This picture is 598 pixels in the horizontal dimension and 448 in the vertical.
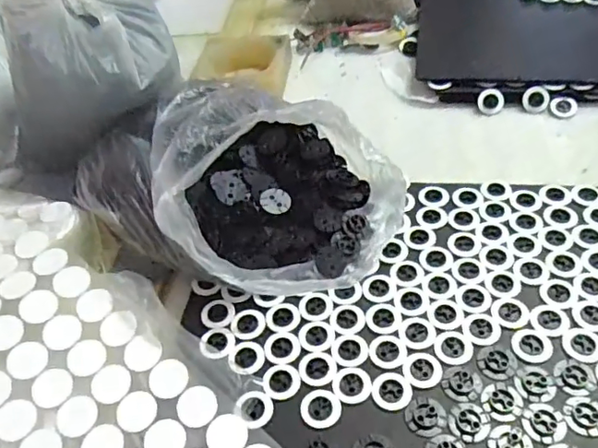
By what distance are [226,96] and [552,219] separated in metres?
0.308

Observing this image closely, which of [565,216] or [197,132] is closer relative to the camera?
[197,132]

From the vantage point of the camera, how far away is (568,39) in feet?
2.203

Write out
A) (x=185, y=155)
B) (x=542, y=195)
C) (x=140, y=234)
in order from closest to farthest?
(x=185, y=155) < (x=140, y=234) < (x=542, y=195)

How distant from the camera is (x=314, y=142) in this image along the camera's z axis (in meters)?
0.542

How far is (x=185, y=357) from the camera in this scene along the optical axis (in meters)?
0.415

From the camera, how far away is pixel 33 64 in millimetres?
466

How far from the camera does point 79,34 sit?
46.5cm

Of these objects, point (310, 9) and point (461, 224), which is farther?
point (310, 9)

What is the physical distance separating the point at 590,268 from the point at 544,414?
0.471ft

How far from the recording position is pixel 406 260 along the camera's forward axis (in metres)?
0.483

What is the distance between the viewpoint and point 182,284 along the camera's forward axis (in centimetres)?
48.7

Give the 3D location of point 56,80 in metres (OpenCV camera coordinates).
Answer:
(-0.205, -0.122, 0.469)

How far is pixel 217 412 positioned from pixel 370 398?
11.0 cm

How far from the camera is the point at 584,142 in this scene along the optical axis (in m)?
0.578

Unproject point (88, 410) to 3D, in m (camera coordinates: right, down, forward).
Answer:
(-0.150, 0.133, 0.394)

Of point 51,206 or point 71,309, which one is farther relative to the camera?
point 51,206

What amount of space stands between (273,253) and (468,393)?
189mm

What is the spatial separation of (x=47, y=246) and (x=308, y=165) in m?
0.243

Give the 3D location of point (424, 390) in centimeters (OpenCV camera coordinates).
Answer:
(9.1, 12.0, 39.8)

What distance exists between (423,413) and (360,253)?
150 millimetres

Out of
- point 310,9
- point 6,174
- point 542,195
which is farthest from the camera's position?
point 310,9

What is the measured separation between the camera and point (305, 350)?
42.8cm
